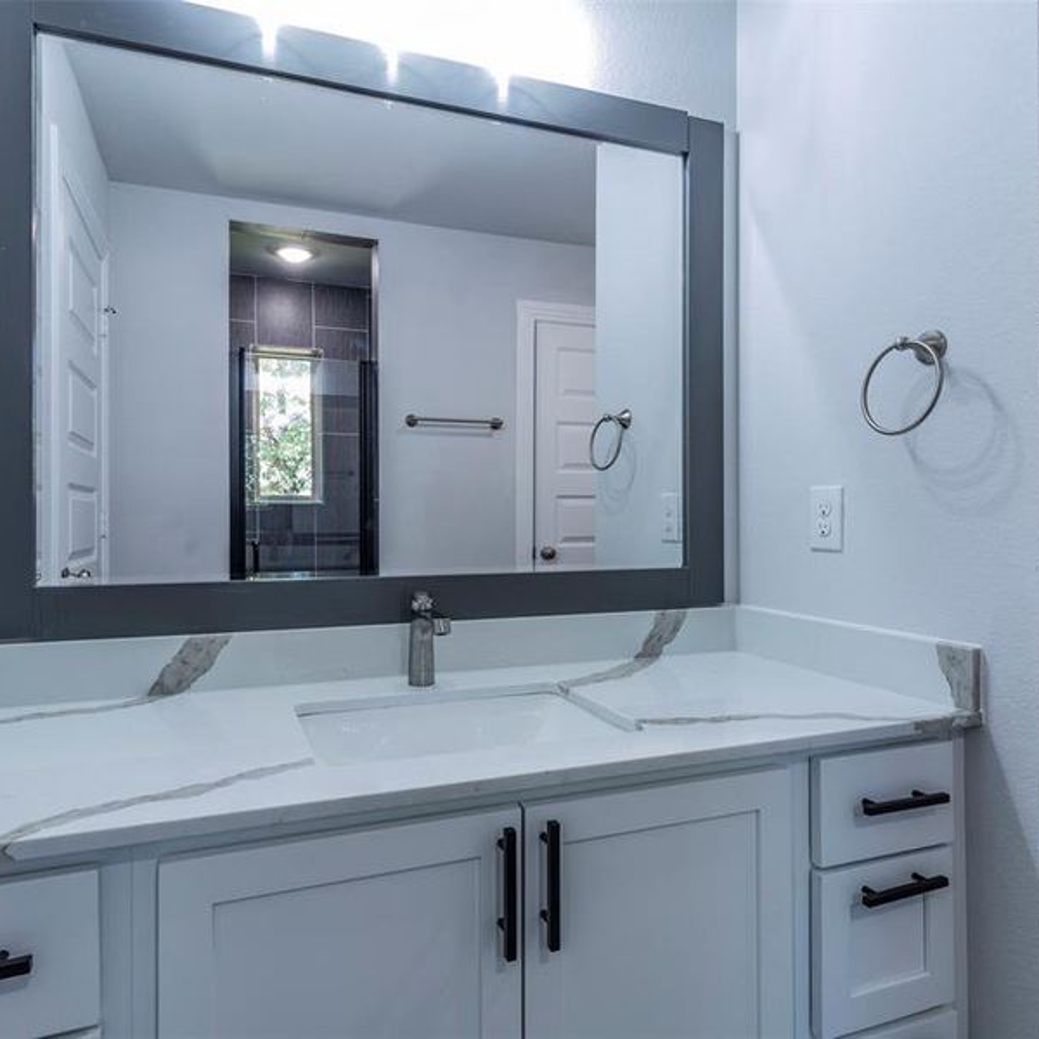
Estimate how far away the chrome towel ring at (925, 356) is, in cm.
122.2
